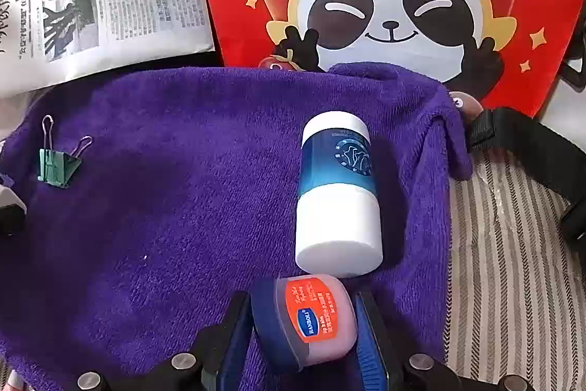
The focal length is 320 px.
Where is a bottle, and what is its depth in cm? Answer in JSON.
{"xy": [337, 209], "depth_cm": 12.4}
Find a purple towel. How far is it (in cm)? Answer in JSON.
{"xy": [178, 209], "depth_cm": 17.1}
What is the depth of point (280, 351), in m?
0.101
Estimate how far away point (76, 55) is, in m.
0.184
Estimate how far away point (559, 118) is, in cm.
15.7
